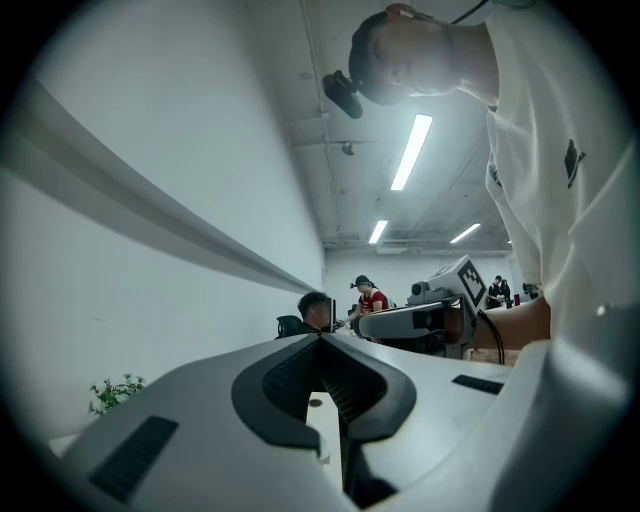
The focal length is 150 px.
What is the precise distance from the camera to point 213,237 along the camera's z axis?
757 mm

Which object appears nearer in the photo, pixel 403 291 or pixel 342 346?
pixel 342 346

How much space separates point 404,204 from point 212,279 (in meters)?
3.716

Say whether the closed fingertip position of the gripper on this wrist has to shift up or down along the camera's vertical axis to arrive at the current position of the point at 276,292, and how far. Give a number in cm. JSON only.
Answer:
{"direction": "down", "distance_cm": 33.5}

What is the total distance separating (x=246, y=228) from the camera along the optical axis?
2.913 ft

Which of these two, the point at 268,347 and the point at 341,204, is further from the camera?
the point at 341,204

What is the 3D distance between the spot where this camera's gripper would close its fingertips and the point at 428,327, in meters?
0.112

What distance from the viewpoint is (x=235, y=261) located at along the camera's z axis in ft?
3.256

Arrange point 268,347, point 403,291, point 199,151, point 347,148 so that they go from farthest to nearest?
point 403,291, point 347,148, point 199,151, point 268,347

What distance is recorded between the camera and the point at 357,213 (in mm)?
3535

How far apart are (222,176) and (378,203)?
126.07 inches

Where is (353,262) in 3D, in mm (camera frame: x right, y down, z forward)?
(1192, 159, 4970)

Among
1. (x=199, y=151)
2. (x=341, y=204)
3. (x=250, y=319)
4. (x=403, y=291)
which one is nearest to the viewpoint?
(x=199, y=151)

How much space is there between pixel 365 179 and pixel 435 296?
2.895m

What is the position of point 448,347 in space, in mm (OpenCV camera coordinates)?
(152, 104, 128)

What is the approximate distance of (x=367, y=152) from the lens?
2.006m

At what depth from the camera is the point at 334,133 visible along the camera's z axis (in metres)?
1.752

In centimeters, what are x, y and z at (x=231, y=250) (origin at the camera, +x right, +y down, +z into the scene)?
(-58.9, -5.0, 95.5)

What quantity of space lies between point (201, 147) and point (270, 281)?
126.1 centimetres

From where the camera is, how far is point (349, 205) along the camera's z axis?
328.1cm

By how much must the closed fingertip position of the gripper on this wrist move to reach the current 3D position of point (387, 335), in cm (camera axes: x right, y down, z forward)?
(6.2, 2.5, 2.5)

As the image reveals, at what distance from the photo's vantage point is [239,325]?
3.153ft

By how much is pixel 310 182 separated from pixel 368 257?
326.2 centimetres

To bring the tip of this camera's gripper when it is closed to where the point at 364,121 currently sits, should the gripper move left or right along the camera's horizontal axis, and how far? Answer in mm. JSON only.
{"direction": "right", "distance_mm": 600}

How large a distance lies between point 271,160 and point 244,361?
1526 mm

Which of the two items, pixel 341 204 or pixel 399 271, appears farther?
pixel 399 271

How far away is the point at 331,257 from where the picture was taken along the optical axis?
16.802ft
